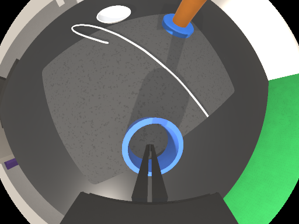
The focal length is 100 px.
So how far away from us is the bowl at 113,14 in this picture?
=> Around 172 mm.
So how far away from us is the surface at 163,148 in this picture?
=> Around 190 mm.
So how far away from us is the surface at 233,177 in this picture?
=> Around 242 mm.
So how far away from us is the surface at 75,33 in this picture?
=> Around 160 mm.
